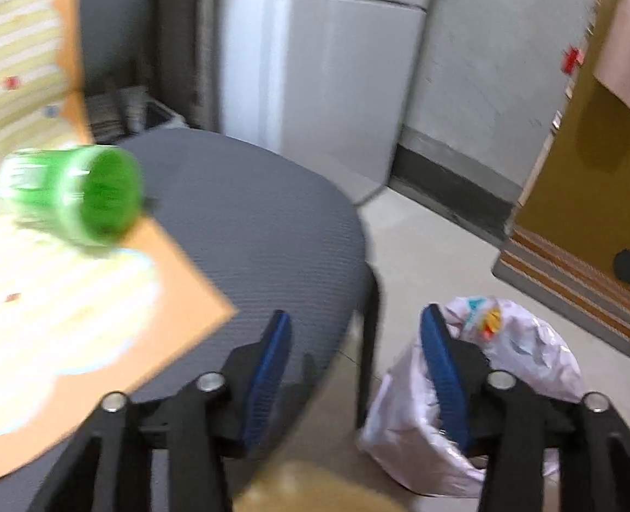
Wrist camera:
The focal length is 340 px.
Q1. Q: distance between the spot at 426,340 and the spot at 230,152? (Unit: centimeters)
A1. 25.4 centimeters.

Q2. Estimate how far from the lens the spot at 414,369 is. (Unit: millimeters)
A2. 352 millimeters.

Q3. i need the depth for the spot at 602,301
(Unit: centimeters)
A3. 76.9 centimeters.

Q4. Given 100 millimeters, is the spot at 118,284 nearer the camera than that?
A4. No.

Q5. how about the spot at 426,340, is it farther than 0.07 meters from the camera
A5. Yes.

